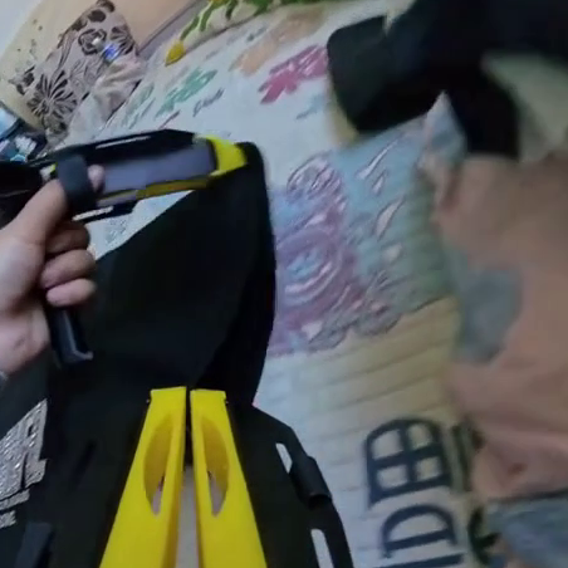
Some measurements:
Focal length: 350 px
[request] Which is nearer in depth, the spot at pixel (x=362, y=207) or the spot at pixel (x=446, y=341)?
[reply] The spot at pixel (x=446, y=341)
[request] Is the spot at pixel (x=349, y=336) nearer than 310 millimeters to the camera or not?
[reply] Yes
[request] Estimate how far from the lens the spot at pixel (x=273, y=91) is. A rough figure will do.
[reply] 424 millimeters
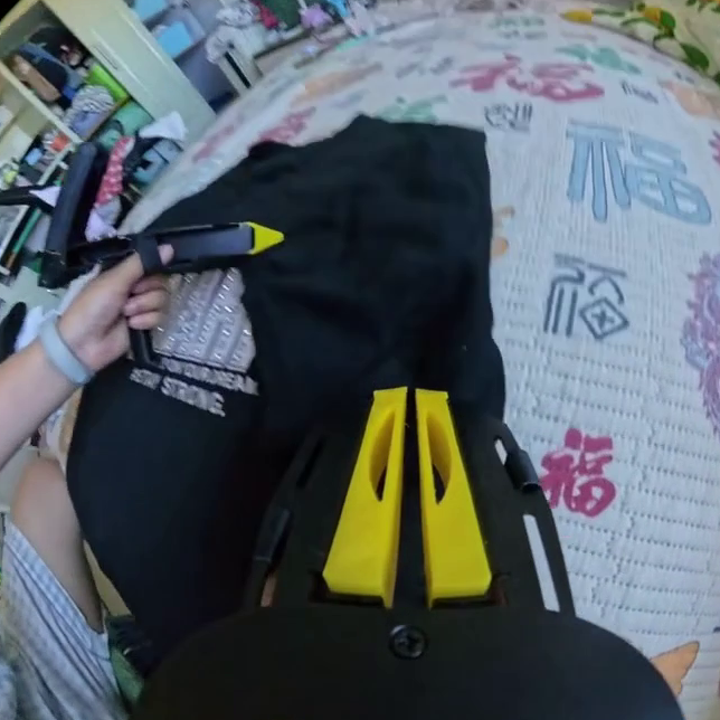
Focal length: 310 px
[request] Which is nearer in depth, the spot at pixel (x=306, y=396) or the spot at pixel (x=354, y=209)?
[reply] The spot at pixel (x=306, y=396)
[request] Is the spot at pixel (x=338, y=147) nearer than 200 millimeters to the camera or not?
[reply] No
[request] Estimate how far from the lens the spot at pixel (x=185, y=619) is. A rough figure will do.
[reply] 205 millimeters
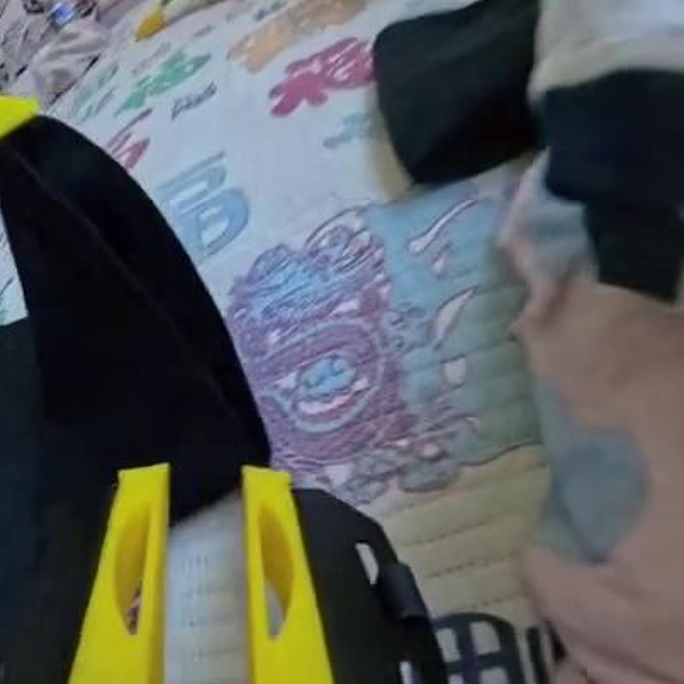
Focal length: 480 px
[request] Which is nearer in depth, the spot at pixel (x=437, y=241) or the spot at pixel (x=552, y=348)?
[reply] The spot at pixel (x=552, y=348)
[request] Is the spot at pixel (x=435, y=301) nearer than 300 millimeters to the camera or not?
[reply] Yes
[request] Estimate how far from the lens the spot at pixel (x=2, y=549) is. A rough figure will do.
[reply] 229 millimeters
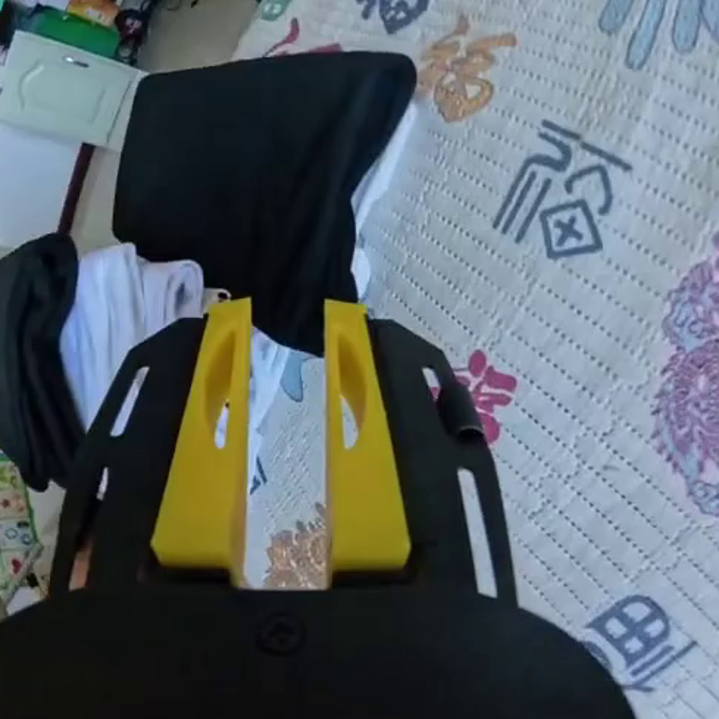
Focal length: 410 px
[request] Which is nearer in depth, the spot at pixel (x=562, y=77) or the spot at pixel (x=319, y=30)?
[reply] The spot at pixel (x=562, y=77)
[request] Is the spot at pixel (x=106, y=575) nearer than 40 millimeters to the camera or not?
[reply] No
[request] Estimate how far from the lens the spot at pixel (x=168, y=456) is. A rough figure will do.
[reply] 71 millimeters
